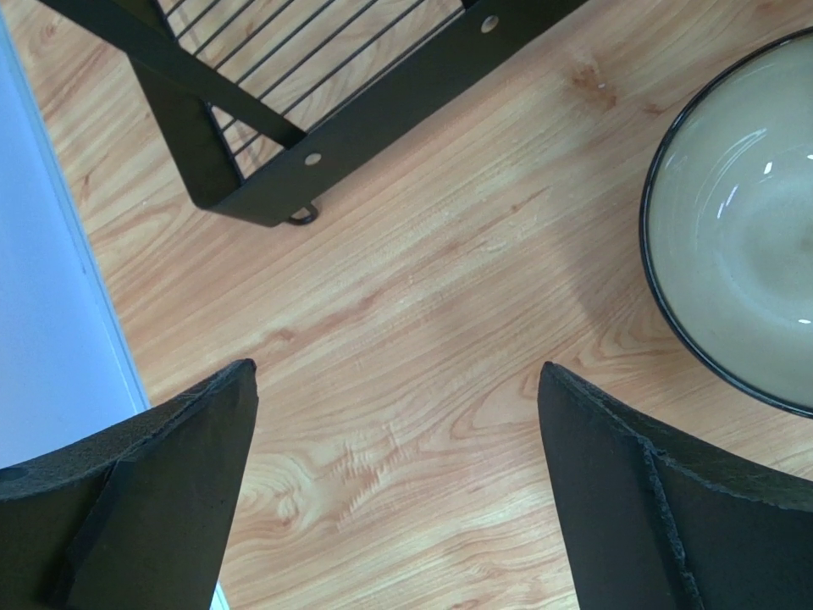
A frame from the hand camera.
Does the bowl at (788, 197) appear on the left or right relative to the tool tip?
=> right
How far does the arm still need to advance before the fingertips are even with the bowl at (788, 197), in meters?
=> 0.10 meters
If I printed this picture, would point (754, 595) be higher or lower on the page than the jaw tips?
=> lower
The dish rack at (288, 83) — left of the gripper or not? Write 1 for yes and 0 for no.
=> 1
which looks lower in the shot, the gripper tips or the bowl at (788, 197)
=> the gripper tips
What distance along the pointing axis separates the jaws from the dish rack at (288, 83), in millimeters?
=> 233 millimeters
